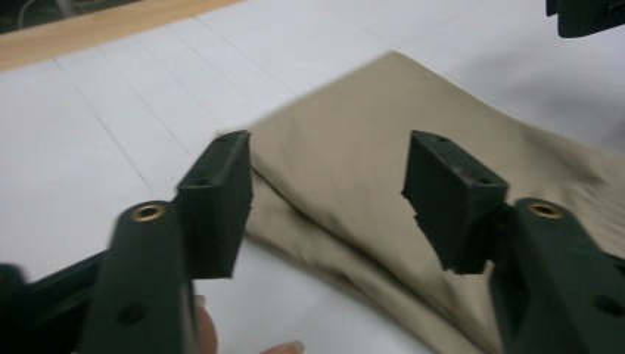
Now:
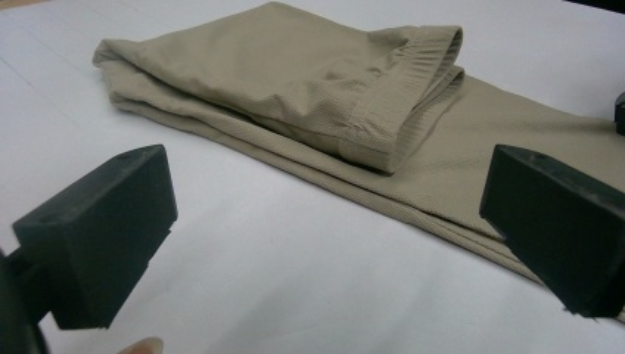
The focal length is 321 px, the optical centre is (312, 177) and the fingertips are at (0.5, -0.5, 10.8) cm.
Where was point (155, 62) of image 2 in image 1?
[280, 174]
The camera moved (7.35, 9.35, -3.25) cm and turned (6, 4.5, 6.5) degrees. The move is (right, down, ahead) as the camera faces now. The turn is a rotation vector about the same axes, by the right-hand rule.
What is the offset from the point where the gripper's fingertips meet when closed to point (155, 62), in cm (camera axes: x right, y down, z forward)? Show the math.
In image 1: (280, 174)
Lens distortion: small
With the camera's turn undone = (280, 174) rotated by (-6, -4.5, -6.5) degrees = (256, 213)
Parallax in y = 213 - 62 = 151 px
Pixels from centre = 213 - 177 = 36 px
Depth = (focal length * move down - pixels from centre * move ahead) / parallax = (321 * 9.35 - 36 * (-3.25)) / 151 = (3001.35 - (-117)) / 151 = 3118.35 / 151 = 20.7 cm
Right of the camera = (x - centre x) * depth / focal length = (155 - 312) * 20.7 / 321 = -10.1 cm
Down from the camera = (y - centre y) * depth / focal length = (62 - 177) * 20.7 / 321 = -7.4 cm
Offset = (right, down, depth) - fingertips = (-10.1, -7.4, 20.7) - (0.5, -0.5, 10.8) = (-10.6, -6.9, 9.9) cm
Between the fingers? no
